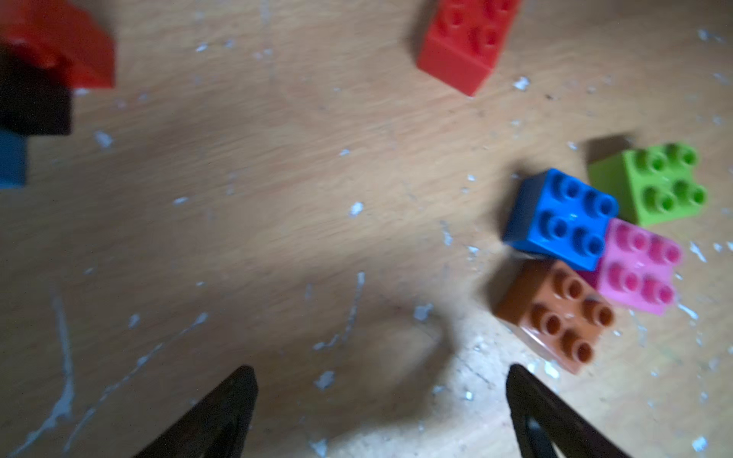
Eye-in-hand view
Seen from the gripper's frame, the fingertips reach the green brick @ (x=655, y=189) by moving twelve centimetres right, five centimetres up and four centimetres forward.
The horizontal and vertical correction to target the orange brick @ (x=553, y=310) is seven centimetres right and one centimetre up.
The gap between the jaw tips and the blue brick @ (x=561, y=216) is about nine centimetres.
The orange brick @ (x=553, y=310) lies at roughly ten centimetres from the camera.
